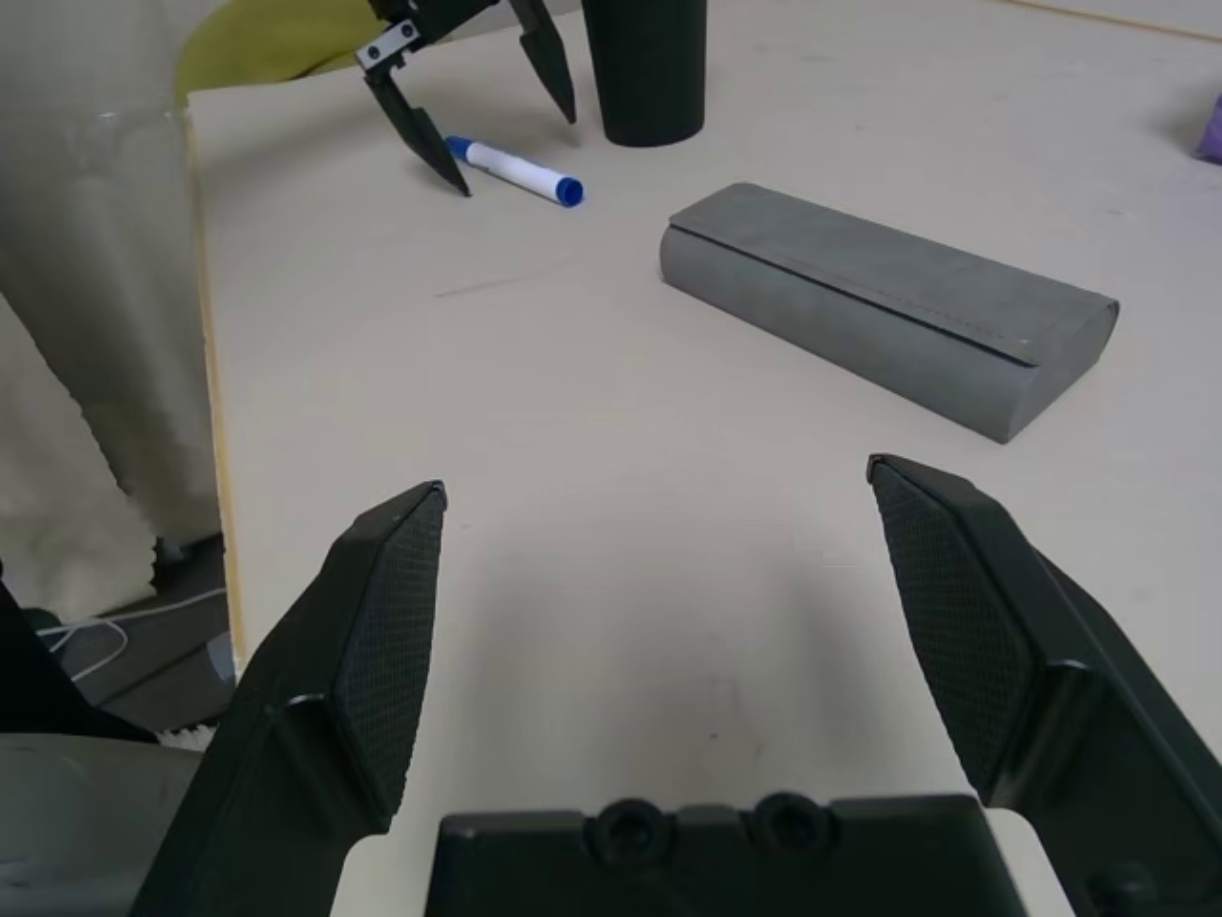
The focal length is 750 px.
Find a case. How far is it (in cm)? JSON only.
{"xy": [888, 306], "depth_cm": 25.2}
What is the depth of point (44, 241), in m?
0.940
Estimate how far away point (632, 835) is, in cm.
6.3
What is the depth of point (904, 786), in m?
0.167
